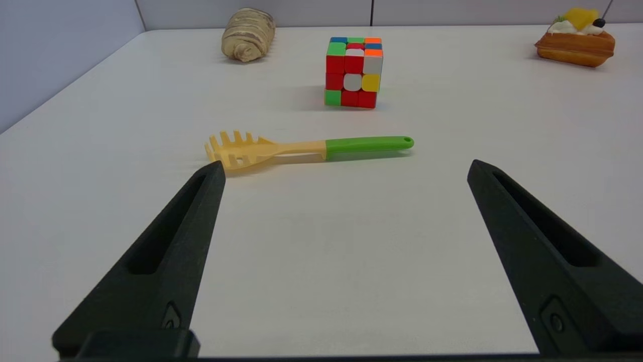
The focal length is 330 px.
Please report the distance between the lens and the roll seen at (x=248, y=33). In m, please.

0.430 m.

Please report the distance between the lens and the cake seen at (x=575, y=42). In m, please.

0.416 m.

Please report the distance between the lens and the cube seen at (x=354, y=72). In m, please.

0.325 m.

